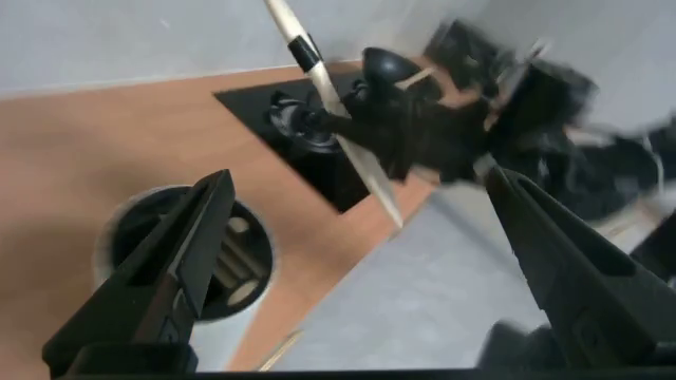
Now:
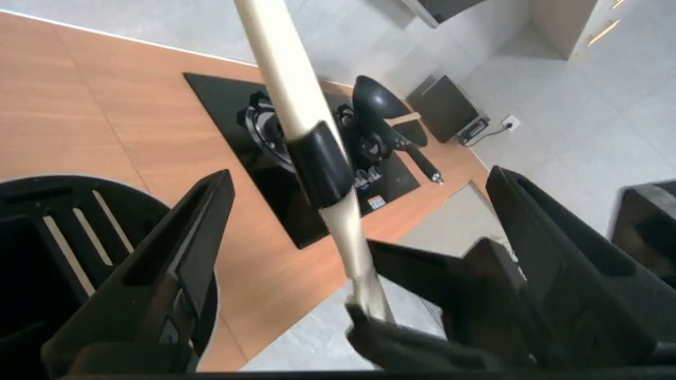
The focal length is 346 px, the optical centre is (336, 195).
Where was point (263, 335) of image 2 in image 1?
[324, 284]
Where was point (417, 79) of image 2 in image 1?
[430, 30]
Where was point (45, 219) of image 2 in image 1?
[160, 218]
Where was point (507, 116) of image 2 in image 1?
[535, 41]
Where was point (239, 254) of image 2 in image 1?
[292, 228]
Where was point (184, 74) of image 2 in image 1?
[213, 94]
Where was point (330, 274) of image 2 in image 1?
[375, 227]
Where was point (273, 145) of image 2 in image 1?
[300, 133]
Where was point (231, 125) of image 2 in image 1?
[260, 125]
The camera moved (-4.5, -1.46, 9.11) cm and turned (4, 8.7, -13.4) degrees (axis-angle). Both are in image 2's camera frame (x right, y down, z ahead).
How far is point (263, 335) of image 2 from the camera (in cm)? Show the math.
Match in image 1: (324, 284)
Lens distortion: small
Corrected for the turn = (324, 284) rotated by (-4, -8.7, 13.4) degrees = (246, 301)
Disparity in y = 301 - 335 = -34 px
Pixels from centre = 301 - 195 = 106 px
Depth = (focal length * move down - pixels from centre * move ahead) / disparity = (346 * (-1.46) - 106 * 9.11) / (-34) = (-505.16 - 965.66) / (-34) = -1470.82 / (-34) = 43.3 cm
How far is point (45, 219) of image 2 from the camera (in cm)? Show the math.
Match in image 1: (160, 218)
Lens distortion: small
Corrected for the turn = (160, 218) rotated by (-4, -8.7, 13.4) degrees = (84, 193)
Disparity in x = 84 - 45 = 39 px
Pixels from centre = 84 - 336 = -252 px
Depth = (focal length * move right - pixels from centre * move ahead) / disparity = (346 * (-4.5) - (-252) * 9.11) / 39 = (-1557 - (-2295.72)) / 39 = 738.72 / 39 = 18.9 cm
